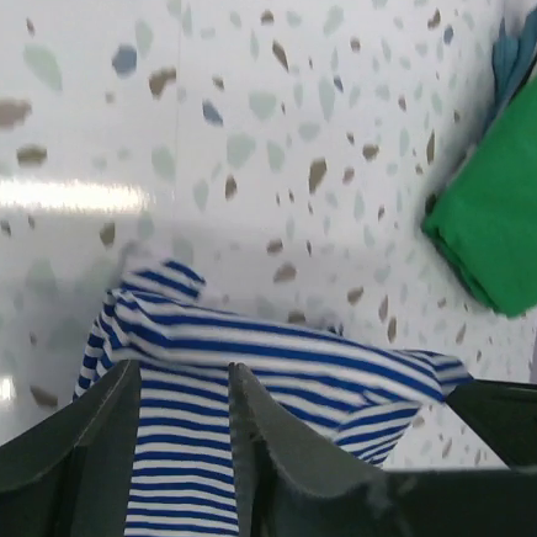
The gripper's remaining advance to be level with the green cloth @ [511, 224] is 225 mm.
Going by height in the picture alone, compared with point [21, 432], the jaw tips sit higher.
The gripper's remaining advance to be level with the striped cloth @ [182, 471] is 24 mm.
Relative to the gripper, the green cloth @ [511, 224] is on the right.
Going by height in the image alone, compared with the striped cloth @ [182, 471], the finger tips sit higher.
